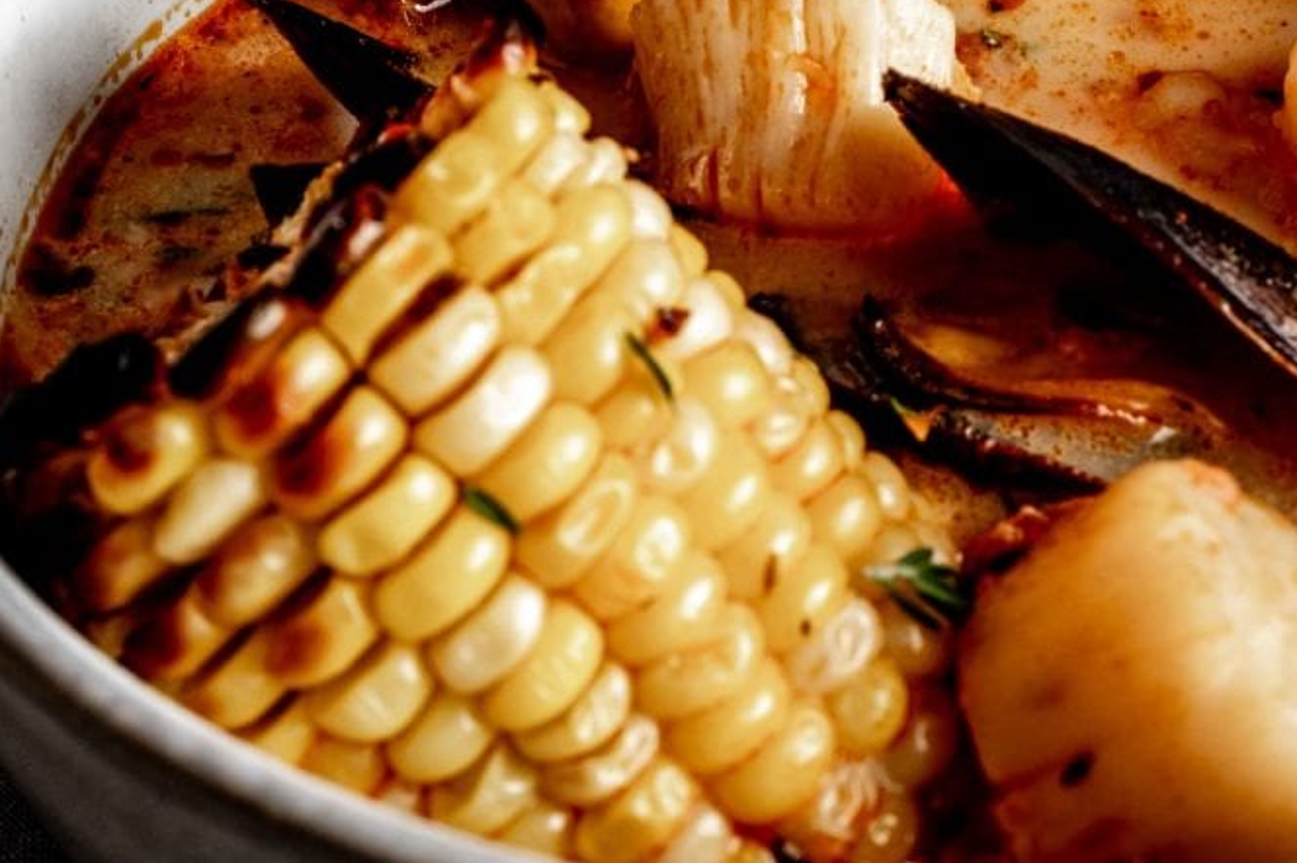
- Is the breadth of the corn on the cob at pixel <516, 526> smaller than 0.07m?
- yes
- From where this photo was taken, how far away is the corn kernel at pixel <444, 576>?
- 26.9cm
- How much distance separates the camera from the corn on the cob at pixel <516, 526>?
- 27.3cm
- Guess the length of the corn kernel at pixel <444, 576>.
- 1.2cm
